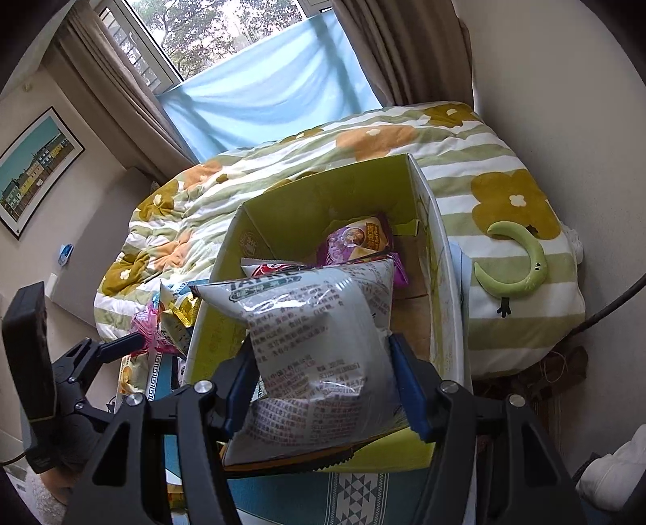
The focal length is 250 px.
the spot at pixel (336, 290) camera distance: 99 mm
true distance the spot at pixel (191, 310) to the spot at pixel (309, 287): 296 mm
the spot at pixel (188, 300) z distance from camera: 338 mm
Euclidean the spot at pixel (365, 323)–the spot at pixel (529, 221): 598 mm
the spot at pixel (529, 221) behind the spot at pixel (191, 310) (depth): 105 mm
the spot at pixel (188, 300) → the spot at pixel (336, 290) length: 322 mm
